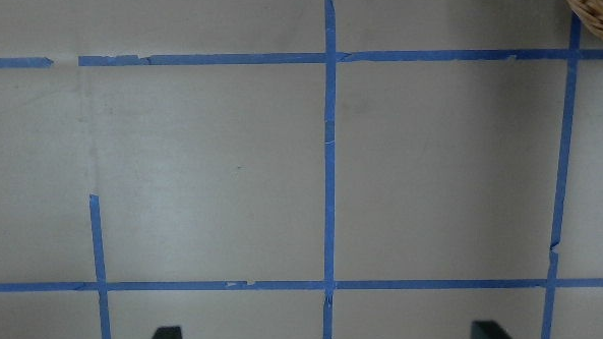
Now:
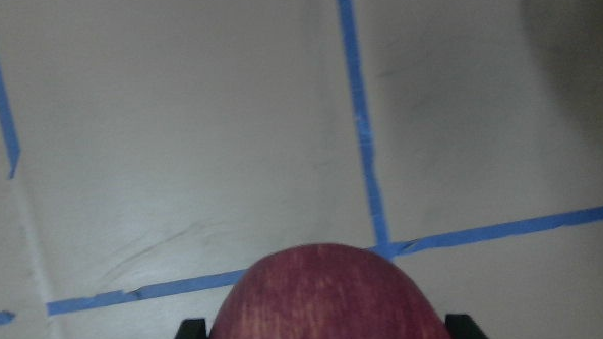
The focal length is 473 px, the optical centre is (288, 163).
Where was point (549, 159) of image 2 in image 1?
[453, 9]
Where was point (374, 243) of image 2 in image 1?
[324, 50]
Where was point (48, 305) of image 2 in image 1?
[80, 58]
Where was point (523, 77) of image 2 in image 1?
out of view
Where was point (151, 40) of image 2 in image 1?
out of view
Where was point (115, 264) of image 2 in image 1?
[135, 34]
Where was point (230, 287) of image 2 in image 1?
[216, 68]
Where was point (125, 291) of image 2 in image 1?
[139, 56]
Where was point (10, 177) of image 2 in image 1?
out of view
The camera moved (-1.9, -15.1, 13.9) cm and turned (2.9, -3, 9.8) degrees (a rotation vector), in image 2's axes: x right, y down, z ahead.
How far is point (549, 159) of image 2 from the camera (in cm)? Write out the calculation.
In image 1: (453, 9)
Lens distortion: small
Without the rotation = (453, 9) rotated by (-2.9, 3, -9.8) degrees = (451, 5)
Disparity in y = 5 - 159 = -154 px
Pixels from centre = 5 - 163 = -158 px
Depth = (focal length * move down - pixels from centre * move ahead) / disparity = (473 * (-15.1) - (-158) * 13.9) / (-154) = (-7142.3 - (-2196.2)) / (-154) = -4946.1 / (-154) = 32.1 cm
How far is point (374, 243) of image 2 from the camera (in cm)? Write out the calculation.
In image 1: (324, 50)
Lens distortion: small
Without the rotation = (324, 50) rotated by (-2.9, 3, -9.8) degrees = (331, 68)
Disparity in y = 68 - 243 = -175 px
Pixels from centre = 68 - 163 = -95 px
Depth = (focal length * move down - pixels from centre * move ahead) / disparity = (473 * (-15.1) - (-95) * 13.9) / (-175) = (-7142.3 - (-1320.5)) / (-175) = -5821.8 / (-175) = 33.3 cm
